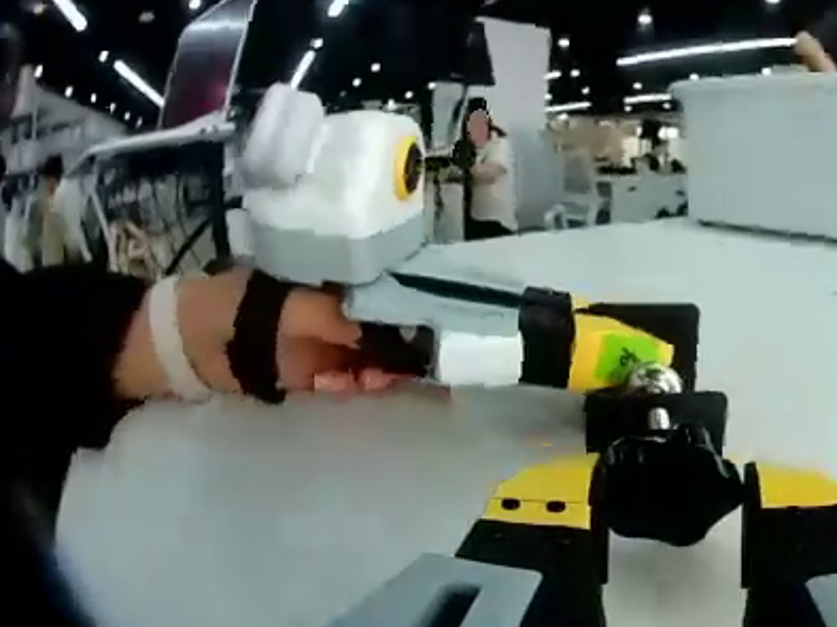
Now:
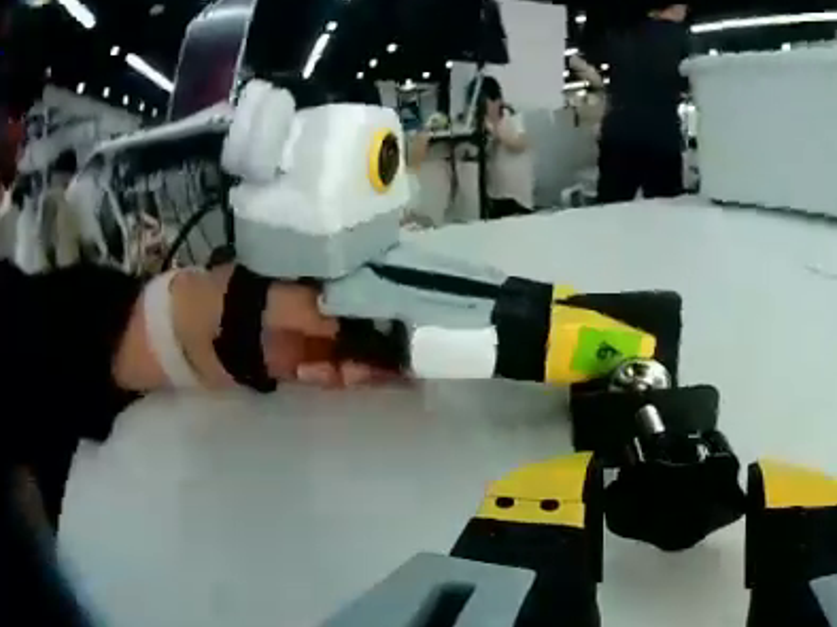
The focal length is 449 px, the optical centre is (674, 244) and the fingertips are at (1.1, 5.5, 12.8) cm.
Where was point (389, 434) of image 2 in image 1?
[401, 441]
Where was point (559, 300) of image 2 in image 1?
[581, 309]
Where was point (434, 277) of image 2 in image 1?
[452, 285]
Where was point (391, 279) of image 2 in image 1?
[412, 287]
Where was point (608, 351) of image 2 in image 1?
[629, 358]
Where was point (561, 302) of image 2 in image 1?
[583, 311]
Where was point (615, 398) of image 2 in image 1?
[629, 402]
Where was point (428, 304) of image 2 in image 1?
[452, 312]
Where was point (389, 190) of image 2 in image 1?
[411, 198]
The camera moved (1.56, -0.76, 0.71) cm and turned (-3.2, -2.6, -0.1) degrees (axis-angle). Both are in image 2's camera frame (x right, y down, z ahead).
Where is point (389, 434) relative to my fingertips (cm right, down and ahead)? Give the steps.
In image 1: (401, 441)
Lens distortion: too large to triangulate
Depth by eye ≈ 14.4 cm
Right of the camera ≈ -11.7 cm
Down from the camera ≈ 7.8 cm
From the fingertips = (right, down, depth) - fingertips = (-11.7, 7.8, 14.4) - (1.1, 5.5, 12.8) = (-12.8, 2.3, 1.6) cm
Between the fingers? no
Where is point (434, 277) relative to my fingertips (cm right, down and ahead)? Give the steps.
In image 1: (452, 285)
Lens distortion: too large to triangulate
Depth by eye ≈ 16.9 cm
Right of the camera ≈ -10.1 cm
Down from the camera ≈ 1.4 cm
From the fingertips = (right, down, depth) - fingertips = (-10.1, 1.4, 16.9) - (1.1, 5.5, 12.8) = (-11.2, -4.1, 4.1) cm
Between the fingers? no
